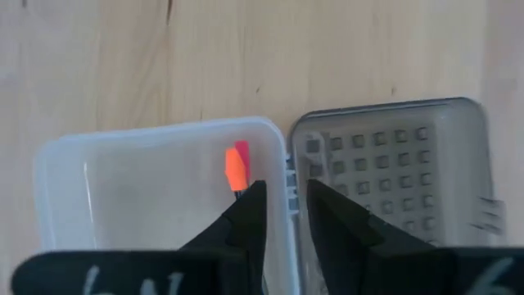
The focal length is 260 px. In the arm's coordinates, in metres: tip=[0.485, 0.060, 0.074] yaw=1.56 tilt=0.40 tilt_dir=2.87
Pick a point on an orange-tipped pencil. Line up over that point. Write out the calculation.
Orange-tipped pencil: pixel (236, 167)
Going straight down, the gripper lands at: (266, 177)
Gap right in the picture ≈ -0.020 m
Gap up in the picture ≈ 0.007 m
Picture right, in the arm's axes = (cos(yaw), sin(yaw)) = (cos(1.56), sin(1.56)) = (0.011, 1.000)
Picture up, in the arm's axes = (-sin(yaw), cos(yaw)) = (-1.000, 0.011)
Move = gap right × picture right + gap up × picture up = -0.020 × (0.011, 1.000) + 0.007 × (-1.000, 0.011) = (-0.007, -0.020) m
Goal = tip + move = (0.485, 0.060) + (-0.007, -0.020) = (0.478, 0.040) m
Length of the move = √((-0.007)² + (-0.020)²) = 0.021 m
Lined up before the move (within 0.02 m)? 0.021 ≥ 0.02, so no
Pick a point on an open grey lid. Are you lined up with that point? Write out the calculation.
Open grey lid: pixel (393, 173)
Going straight down, the gripper lands at: (266, 177)
Gap right in the picture ≈ 0.092 m
Gap up in the picture ≈ 0.002 m
Picture right, in the arm's axes = (cos(yaw), sin(yaw)) = (cos(1.56), sin(1.56)) = (0.011, 1.000)
Picture up, in the arm's axes = (-sin(yaw), cos(yaw)) = (-1.000, 0.011)
Move = gap right × picture right + gap up × picture up = 0.092 × (0.011, 1.000) + 0.002 × (-1.000, 0.011) = (-0.001, 0.092) m
Goal = tip + move = (0.485, 0.060) + (-0.001, 0.092) = (0.484, 0.152) m
Length of the move = √((-0.001)² + 0.092²) = 0.092 m
Lined up (within 0.02 m)? 0.092 ≥ 0.02, so no
